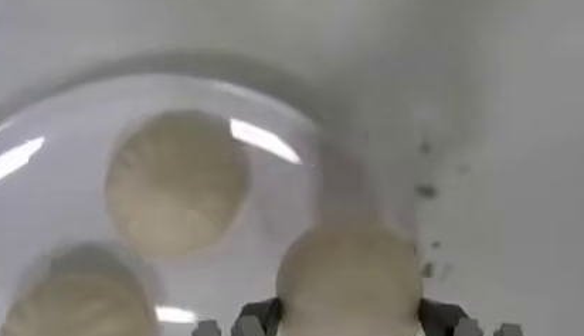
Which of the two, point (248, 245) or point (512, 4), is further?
point (512, 4)

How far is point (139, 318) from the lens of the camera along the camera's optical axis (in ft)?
0.936

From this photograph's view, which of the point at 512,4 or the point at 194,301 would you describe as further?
the point at 512,4

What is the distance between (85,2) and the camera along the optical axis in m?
0.315

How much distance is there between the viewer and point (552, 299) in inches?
12.58

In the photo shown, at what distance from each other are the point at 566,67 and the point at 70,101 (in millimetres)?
340

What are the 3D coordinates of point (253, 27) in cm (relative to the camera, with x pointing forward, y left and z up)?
(32.1, 2.5, 9.3)

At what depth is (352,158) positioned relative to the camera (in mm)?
313

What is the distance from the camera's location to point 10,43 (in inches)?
12.18

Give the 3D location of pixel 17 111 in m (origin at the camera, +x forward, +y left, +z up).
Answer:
(0.306, 0.171, 0.035)

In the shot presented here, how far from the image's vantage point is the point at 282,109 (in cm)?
29.0

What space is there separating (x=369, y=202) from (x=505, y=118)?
0.120m

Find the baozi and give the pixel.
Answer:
(347, 281)

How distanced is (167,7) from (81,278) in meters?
0.181

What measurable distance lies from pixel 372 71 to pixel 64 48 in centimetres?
20.0

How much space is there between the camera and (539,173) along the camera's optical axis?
32.7 centimetres

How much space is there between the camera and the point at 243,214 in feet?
0.999
